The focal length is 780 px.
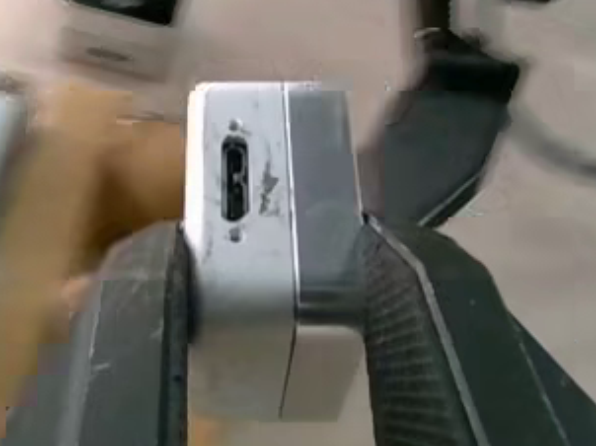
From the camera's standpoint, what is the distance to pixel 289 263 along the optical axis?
9.5cm

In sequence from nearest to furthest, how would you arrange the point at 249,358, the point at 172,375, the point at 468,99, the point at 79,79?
the point at 172,375 → the point at 249,358 → the point at 468,99 → the point at 79,79

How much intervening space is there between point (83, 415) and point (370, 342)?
0.139ft

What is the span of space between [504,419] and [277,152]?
5.0 centimetres

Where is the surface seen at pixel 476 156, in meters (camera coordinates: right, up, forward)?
(0.037, 0.014, 0.171)

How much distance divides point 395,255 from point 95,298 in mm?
33

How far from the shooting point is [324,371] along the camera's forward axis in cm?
10.5

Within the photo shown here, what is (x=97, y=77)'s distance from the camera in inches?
9.66

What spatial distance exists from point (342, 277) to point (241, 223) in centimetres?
1.4

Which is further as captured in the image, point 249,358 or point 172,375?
point 249,358

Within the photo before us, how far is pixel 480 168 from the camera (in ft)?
0.564

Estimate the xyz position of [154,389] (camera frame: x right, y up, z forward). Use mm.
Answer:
(-12, -14, 64)

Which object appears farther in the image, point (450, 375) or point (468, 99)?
point (468, 99)

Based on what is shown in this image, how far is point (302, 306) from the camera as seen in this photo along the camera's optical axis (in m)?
0.094

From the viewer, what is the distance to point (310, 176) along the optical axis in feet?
0.336

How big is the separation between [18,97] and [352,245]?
10.2 centimetres

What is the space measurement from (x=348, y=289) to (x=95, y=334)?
3.6cm

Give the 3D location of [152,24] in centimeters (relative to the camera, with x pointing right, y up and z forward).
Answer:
(-4.6, 6.3, 24.0)

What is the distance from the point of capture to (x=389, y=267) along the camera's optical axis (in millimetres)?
88

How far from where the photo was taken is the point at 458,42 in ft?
0.587

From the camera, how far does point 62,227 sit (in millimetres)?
161

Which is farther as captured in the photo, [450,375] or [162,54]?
[162,54]

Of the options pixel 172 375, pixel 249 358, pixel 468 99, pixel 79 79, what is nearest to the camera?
pixel 172 375
